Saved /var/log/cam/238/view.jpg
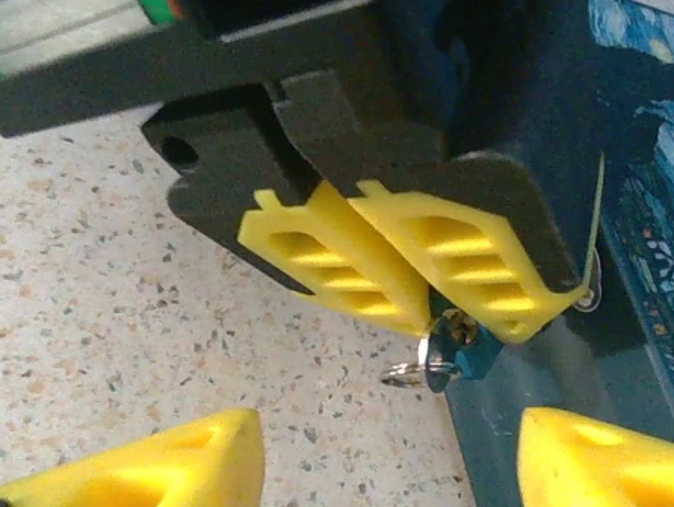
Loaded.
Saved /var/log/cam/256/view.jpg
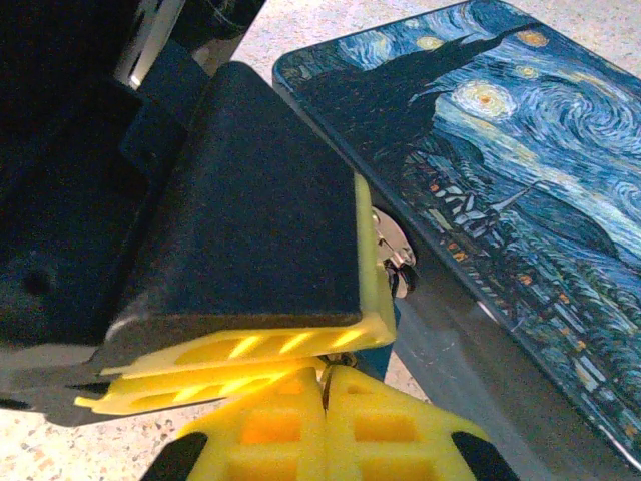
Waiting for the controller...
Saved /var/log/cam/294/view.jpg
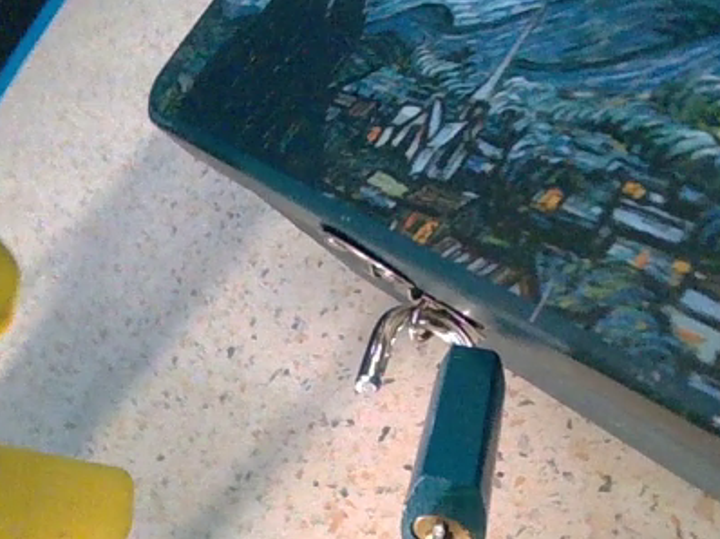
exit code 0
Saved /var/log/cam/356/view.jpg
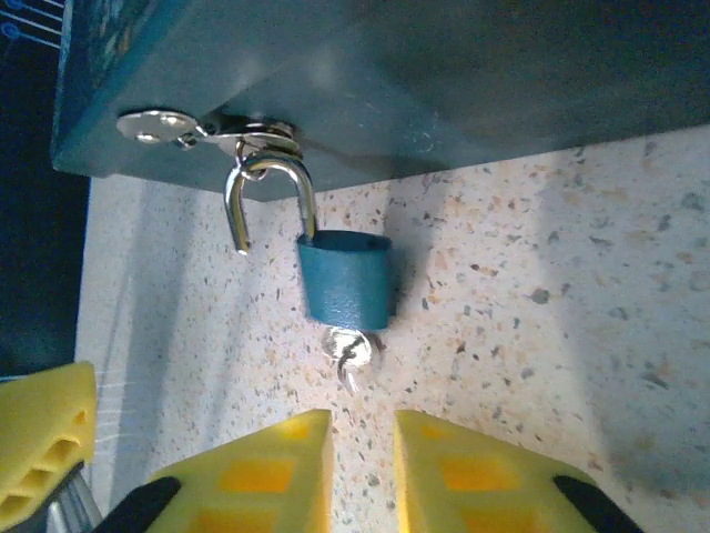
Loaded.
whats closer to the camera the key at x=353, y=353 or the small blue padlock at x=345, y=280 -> small blue padlock
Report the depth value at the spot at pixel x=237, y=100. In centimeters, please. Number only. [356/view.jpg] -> 7.7
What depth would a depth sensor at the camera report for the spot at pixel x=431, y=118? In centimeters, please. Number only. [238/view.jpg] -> 5.9
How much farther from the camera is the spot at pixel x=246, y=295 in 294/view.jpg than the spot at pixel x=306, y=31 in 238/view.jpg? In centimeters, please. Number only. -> 18.4
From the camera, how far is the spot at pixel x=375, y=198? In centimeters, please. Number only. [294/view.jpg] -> 10.4
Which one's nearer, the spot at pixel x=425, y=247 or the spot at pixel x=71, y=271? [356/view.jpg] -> spot at pixel x=425, y=247
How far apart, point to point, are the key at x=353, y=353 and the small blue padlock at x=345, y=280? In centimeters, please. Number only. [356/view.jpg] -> 3.3
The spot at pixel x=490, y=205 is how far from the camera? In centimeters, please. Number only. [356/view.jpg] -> 10.0
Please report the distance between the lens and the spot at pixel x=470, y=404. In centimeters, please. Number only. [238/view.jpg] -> 16.9
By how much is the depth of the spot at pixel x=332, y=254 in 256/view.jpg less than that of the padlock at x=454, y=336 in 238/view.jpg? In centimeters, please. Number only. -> 4.9
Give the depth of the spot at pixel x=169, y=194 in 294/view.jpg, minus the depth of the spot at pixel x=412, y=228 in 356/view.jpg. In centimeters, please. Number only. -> 19.0
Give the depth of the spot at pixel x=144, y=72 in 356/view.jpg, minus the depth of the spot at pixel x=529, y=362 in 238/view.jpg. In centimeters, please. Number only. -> -8.3
